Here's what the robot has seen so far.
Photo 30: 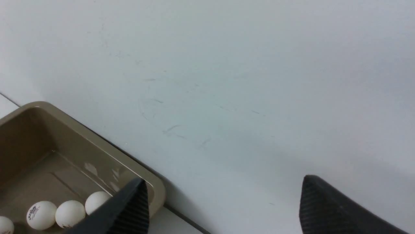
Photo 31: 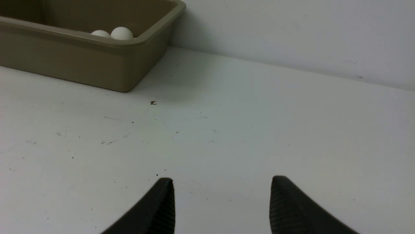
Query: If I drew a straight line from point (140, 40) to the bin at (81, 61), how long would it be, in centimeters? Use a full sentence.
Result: distance from point (140, 40) to the bin at (81, 61) is roughly 9.9 cm
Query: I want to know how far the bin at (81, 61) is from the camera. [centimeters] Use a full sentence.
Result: The camera sees the bin at (81, 61) at a depth of 41.1 cm.
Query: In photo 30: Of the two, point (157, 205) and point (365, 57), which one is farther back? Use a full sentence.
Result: Of point (157, 205) and point (365, 57), the one with the larger depth is point (157, 205).
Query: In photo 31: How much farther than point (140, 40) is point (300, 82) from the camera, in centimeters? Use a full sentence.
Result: Measured from the camera, point (300, 82) sits behind point (140, 40) by 15.3 cm.
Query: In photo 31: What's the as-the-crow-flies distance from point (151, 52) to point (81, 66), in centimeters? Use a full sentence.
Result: Point (151, 52) and point (81, 66) are 10.3 cm apart.
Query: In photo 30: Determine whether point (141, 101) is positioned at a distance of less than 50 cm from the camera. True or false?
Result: True
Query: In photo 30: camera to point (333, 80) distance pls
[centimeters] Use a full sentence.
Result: Point (333, 80) appears at a camera distance of 15.5 cm.
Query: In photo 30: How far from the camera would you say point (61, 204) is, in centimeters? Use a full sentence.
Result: Along the camera's viewing axis, point (61, 204) is 46.3 cm out.
